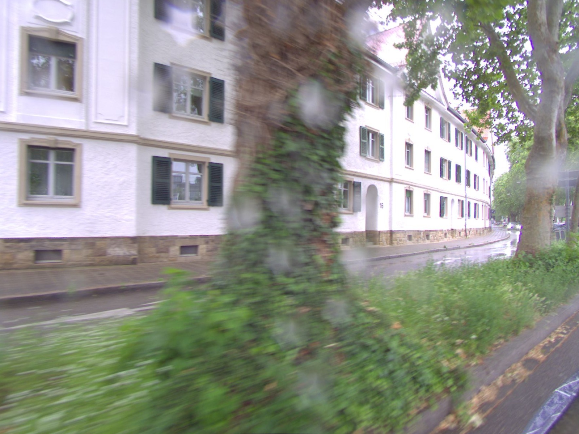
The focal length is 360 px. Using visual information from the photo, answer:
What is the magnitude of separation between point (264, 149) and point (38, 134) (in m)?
9.81

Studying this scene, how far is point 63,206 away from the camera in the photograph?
1011 cm

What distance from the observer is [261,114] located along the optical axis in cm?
295

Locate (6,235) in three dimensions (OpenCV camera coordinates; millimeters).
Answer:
(-7684, 496, 9533)

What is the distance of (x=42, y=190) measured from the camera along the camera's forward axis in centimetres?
1034

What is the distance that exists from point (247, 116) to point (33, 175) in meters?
10.0

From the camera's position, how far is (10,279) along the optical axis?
8244 mm

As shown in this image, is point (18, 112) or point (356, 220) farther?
point (356, 220)

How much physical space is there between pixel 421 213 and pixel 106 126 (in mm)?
20185

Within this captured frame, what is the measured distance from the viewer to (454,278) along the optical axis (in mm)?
8170

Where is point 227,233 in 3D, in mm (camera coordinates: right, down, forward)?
(-527, 136, 3014)

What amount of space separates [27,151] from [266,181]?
33.0ft

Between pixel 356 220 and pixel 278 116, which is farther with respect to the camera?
pixel 356 220

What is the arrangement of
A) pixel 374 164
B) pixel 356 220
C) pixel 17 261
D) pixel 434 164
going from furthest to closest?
pixel 434 164 > pixel 374 164 > pixel 356 220 > pixel 17 261

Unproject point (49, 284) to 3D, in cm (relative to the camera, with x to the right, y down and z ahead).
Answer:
(-521, 142, 767)

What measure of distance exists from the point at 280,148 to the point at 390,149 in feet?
64.8

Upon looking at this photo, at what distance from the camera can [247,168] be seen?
295 cm

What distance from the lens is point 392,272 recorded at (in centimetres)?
1119

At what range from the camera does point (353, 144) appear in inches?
733

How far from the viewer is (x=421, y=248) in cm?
1940

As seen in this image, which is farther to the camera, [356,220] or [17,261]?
[356,220]

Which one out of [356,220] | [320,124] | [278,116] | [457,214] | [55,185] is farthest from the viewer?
[457,214]

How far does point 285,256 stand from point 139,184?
5938 mm
